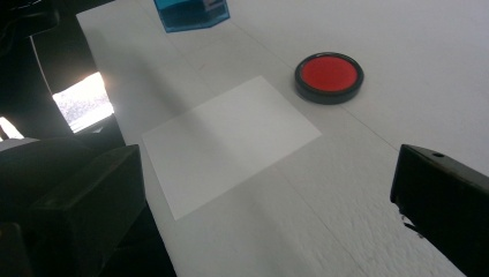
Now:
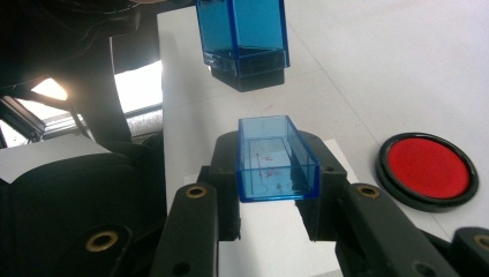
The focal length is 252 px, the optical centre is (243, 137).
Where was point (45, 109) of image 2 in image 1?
out of view
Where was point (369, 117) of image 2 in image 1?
[284, 54]
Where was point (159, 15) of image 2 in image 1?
[79, 15]
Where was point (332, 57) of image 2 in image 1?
[247, 18]
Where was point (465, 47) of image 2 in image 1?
out of view
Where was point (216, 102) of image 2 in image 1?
[155, 73]
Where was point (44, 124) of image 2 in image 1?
out of view
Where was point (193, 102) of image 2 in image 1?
[134, 78]
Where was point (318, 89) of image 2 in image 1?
[241, 44]
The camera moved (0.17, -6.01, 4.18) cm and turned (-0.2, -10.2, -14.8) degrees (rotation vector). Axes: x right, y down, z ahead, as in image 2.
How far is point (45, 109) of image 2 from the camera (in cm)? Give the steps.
In image 1: out of view, so can't triangulate
Estimated depth ≈ 134.3 cm
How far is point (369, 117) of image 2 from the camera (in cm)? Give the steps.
In image 1: (284, 54)
Lens distortion: small
Without the rotation = (284, 54) rotated by (0.2, 10.2, 14.8) degrees = (353, 68)
Disparity in y = 68 − 117 = -49 px
Pixels from centre = 68 − 137 = -69 px
Depth = (focal length × move down − pixels from centre × move ahead) / disparity = (252 × (-6.01) − (-69) × 4.18) / (-49) = (-1514.52 − (-288.42)) / (-49) = -1226.1 / (-49) = 25.0 cm
